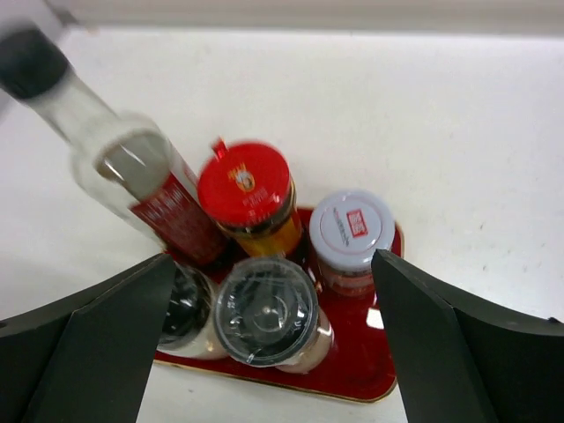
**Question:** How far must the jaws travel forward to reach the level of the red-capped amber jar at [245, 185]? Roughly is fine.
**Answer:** 8 cm.

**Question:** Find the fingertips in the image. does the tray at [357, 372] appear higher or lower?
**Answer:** Lower.

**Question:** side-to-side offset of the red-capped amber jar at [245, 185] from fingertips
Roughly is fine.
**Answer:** Left: 2 cm.

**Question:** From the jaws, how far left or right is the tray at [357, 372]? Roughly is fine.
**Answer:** Right: 7 cm.

